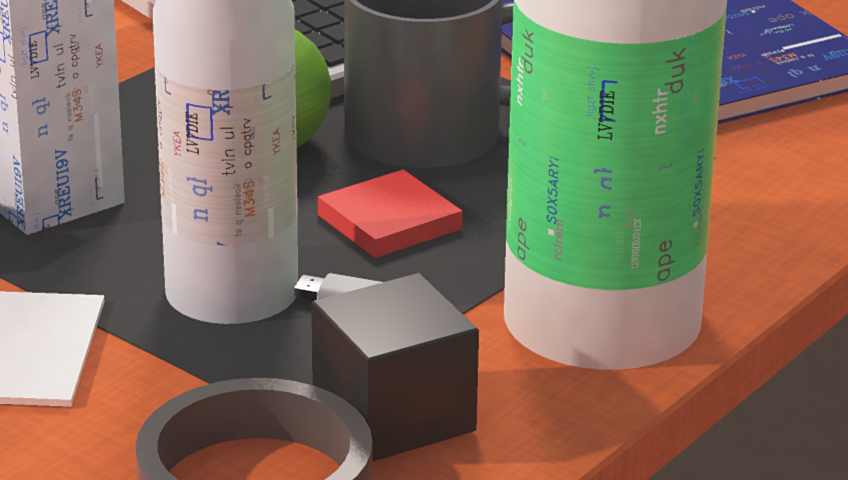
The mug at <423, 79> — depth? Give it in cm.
Depth: 121.5 centimetres.

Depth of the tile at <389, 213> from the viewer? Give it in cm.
It's 117.8 centimetres away.

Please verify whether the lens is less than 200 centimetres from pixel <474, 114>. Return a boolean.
True

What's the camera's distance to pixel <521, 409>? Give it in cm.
That's 105.6 centimetres.

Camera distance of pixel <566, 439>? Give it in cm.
That's 103.7 centimetres.

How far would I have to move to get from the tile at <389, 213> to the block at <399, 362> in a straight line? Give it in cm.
That's roughly 18.7 centimetres.

